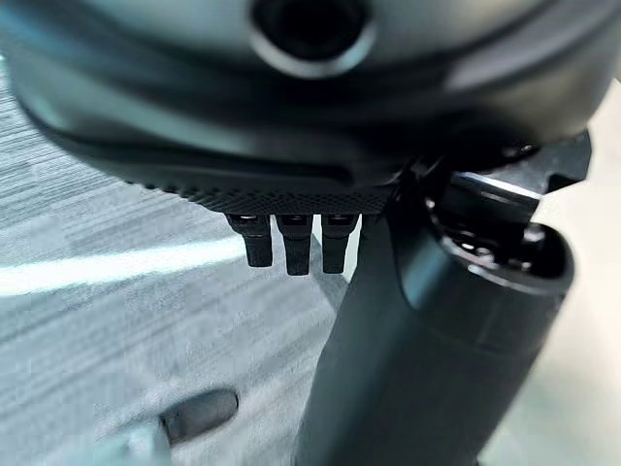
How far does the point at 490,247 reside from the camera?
0.062m

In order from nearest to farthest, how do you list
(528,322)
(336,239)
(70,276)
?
1. (528,322)
2. (336,239)
3. (70,276)

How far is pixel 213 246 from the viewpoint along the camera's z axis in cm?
59.4

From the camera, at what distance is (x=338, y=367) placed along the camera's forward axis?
8.4 centimetres

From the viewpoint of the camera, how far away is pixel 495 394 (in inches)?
2.59

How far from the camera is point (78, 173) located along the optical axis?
22.55 inches

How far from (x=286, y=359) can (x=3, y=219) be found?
571 mm

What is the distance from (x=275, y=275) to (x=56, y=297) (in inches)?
14.76

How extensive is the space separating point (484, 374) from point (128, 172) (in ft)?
0.280

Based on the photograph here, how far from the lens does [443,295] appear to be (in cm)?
5.7

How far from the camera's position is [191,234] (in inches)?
23.24

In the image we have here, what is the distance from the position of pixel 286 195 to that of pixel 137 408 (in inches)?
23.02

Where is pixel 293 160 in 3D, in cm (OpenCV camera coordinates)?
(-0.6, -1.6, 5.7)

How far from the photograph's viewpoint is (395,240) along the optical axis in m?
0.065

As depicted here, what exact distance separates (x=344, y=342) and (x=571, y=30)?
75 mm

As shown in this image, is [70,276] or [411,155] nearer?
[411,155]

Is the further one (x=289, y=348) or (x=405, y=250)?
(x=289, y=348)

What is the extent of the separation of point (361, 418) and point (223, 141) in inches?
3.00

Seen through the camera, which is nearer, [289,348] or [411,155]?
[411,155]

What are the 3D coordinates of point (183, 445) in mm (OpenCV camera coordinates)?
(-233, 333, 487)

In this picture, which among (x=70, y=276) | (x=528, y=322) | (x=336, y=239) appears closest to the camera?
(x=528, y=322)

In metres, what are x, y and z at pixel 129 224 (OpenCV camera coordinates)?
(-0.377, -0.037, 0.569)

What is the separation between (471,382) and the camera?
0.208ft
